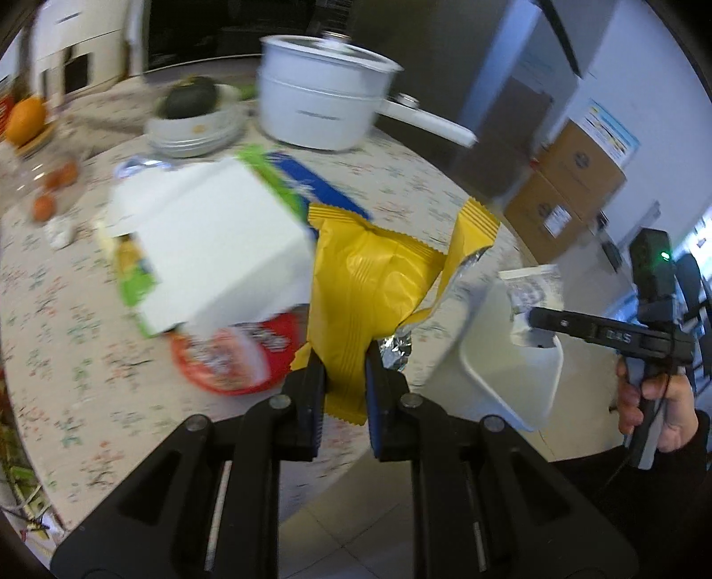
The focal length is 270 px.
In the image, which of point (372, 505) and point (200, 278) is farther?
point (372, 505)

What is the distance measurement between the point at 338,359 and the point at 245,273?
0.119 m

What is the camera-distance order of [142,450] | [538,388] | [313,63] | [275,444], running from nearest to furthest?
[275,444]
[142,450]
[313,63]
[538,388]

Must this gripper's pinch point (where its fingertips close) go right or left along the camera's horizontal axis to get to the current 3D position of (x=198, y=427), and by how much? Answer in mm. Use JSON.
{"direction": "left", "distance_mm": 42}

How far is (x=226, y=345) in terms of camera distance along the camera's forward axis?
19.2 centimetres

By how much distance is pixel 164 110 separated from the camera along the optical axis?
0.271 metres

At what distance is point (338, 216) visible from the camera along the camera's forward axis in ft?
0.341

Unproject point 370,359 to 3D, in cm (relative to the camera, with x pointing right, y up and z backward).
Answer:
(0.9, -2.9, -9.9)

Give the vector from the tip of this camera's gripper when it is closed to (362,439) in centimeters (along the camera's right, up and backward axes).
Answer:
(1.3, -8.6, -5.6)

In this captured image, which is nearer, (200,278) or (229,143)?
(200,278)

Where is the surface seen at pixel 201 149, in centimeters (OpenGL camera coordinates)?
(-20.3, 18.6, -31.2)

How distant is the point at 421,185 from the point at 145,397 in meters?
0.461

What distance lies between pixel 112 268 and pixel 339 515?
50.7 cm

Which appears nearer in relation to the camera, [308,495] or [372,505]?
[308,495]

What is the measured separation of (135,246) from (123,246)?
14 mm

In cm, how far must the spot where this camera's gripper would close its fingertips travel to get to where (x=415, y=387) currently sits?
12.0

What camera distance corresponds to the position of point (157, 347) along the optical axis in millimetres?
187

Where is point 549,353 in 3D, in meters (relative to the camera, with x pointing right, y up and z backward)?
(0.346, -0.121, -0.358)

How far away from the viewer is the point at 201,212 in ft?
0.625

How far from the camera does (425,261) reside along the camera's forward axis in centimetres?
10.1

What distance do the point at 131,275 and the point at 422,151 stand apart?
2.102ft

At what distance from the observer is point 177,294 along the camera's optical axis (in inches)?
6.71

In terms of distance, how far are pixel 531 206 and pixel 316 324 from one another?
3.961ft

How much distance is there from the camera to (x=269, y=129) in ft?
1.240

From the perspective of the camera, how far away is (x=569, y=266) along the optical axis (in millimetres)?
1136

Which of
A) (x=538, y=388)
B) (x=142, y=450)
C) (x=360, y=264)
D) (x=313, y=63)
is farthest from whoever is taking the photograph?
(x=538, y=388)

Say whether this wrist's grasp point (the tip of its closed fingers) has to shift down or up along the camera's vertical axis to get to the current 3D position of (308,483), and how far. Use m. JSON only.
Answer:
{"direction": "down", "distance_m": 0.116}
